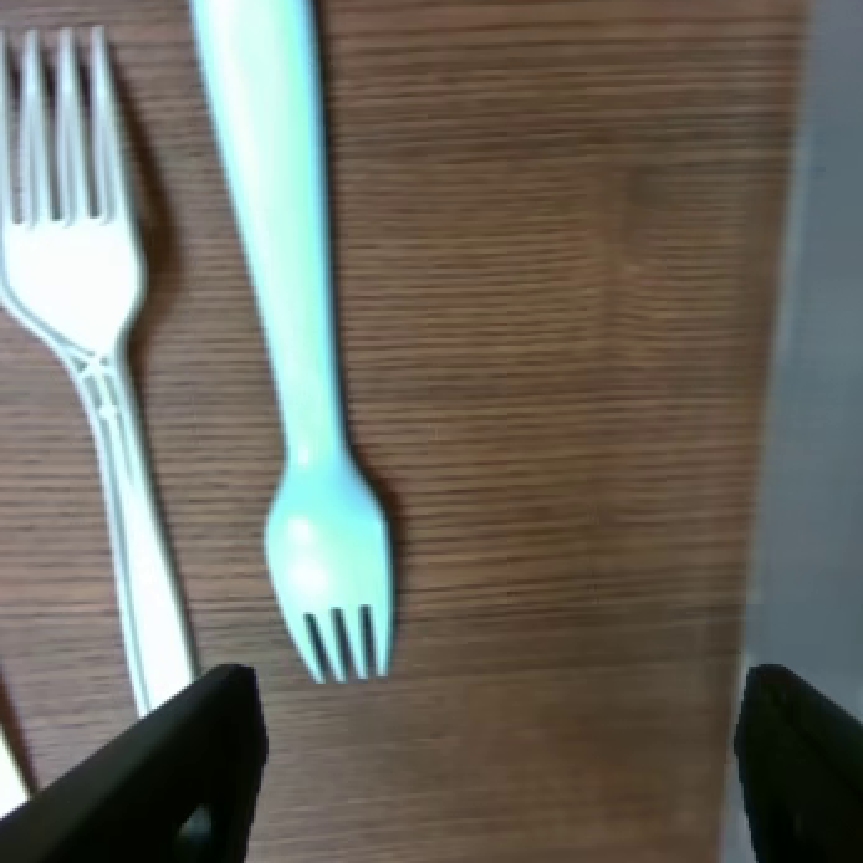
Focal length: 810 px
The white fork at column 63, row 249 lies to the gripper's left.
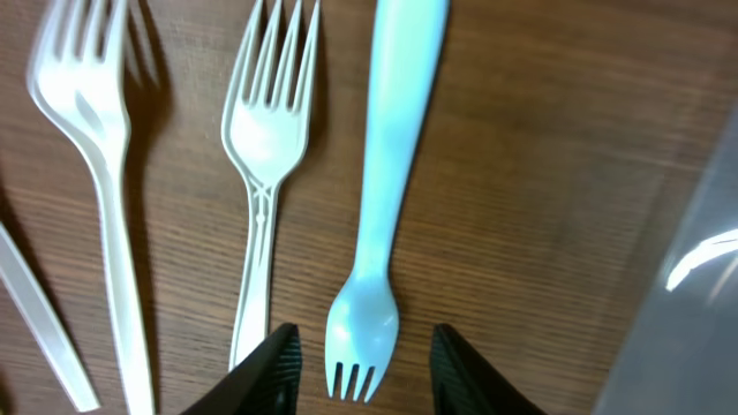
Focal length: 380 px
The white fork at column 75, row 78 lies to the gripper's left.
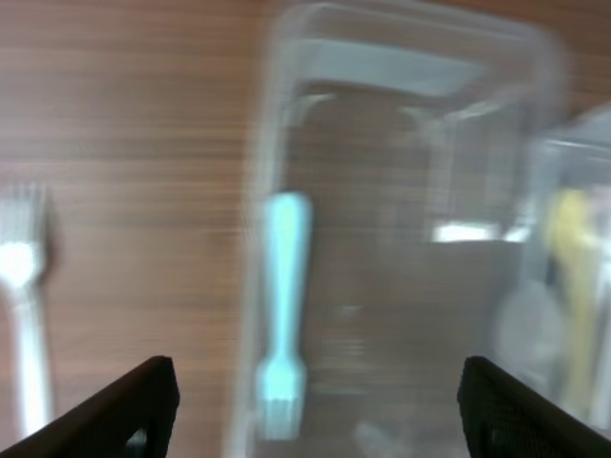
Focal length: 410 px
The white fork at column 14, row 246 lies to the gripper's left.
